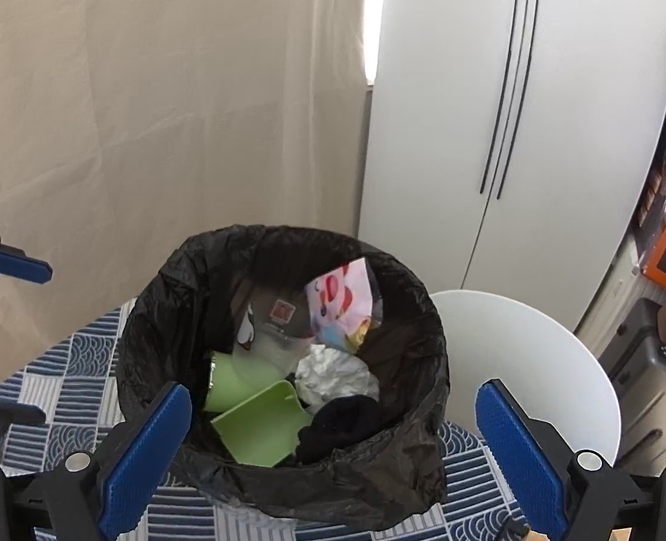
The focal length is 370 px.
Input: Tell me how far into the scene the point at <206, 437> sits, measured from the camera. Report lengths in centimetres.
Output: 30.5 cm.
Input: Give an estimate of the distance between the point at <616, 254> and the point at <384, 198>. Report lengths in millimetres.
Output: 914 mm.
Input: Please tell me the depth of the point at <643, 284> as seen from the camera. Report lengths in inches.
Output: 30.5 in.
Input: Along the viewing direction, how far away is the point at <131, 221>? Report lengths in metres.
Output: 0.678 m.
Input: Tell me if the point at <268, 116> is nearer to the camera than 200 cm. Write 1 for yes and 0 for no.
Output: 1
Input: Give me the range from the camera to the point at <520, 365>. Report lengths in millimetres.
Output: 454 mm.
